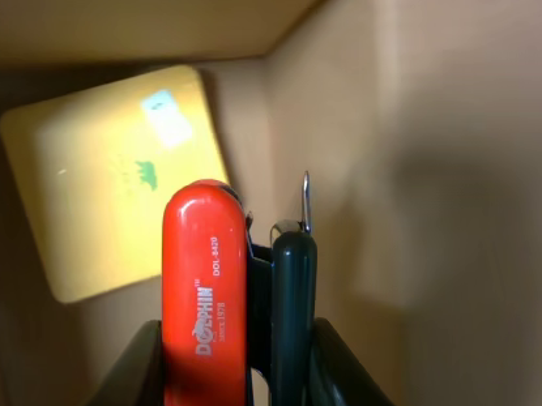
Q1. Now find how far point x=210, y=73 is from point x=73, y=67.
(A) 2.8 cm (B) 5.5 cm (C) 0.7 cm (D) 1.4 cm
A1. (B) 5.5 cm

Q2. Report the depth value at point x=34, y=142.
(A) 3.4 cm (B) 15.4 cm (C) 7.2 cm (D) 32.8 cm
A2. (B) 15.4 cm

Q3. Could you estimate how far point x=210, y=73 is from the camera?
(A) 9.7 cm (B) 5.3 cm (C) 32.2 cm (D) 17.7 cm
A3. (D) 17.7 cm

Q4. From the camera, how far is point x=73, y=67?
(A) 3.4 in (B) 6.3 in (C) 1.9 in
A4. (B) 6.3 in

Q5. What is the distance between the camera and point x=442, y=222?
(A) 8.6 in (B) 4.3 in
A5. (B) 4.3 in

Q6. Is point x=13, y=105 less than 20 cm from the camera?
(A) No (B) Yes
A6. (B) Yes

